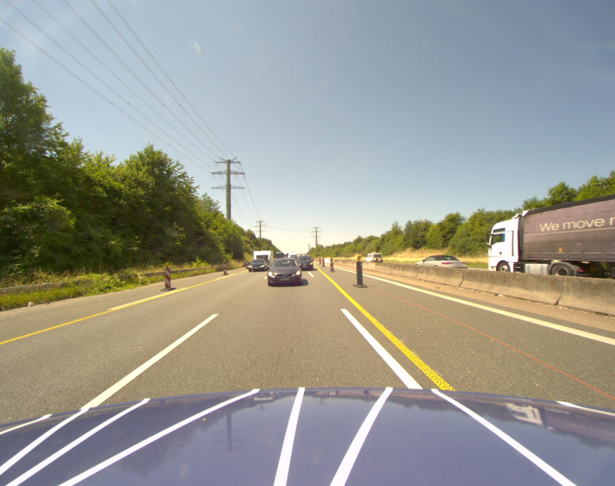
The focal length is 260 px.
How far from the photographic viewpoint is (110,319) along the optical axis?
7472 millimetres

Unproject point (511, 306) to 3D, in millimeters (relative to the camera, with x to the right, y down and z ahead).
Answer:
(5952, 1883, 7616)

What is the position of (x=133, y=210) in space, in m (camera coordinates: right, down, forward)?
(-17.40, -3.18, 25.69)

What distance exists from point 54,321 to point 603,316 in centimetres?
1416

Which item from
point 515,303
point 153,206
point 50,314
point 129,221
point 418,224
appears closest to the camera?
point 515,303

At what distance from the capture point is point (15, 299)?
9.55 metres

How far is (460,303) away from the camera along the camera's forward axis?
8323mm

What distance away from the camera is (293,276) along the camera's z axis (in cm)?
1304

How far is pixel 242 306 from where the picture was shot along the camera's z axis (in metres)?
8.60

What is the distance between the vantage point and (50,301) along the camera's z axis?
35.0ft

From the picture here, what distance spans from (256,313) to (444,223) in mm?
57014

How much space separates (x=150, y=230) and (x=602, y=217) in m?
34.5

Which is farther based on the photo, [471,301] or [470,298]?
[470,298]

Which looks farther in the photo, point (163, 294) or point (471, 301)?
point (163, 294)

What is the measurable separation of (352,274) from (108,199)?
22.8m

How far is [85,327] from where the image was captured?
6.57 m

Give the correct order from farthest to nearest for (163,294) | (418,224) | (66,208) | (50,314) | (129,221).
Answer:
(418,224)
(129,221)
(66,208)
(163,294)
(50,314)

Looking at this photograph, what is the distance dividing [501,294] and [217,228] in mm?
47294

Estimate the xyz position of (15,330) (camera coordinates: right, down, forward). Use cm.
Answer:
(-767, 231, 648)

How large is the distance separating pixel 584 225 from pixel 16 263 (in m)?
28.3

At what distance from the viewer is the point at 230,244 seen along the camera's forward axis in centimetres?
4928

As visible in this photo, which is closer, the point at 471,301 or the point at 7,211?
the point at 471,301

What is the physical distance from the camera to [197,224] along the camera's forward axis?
1731 inches
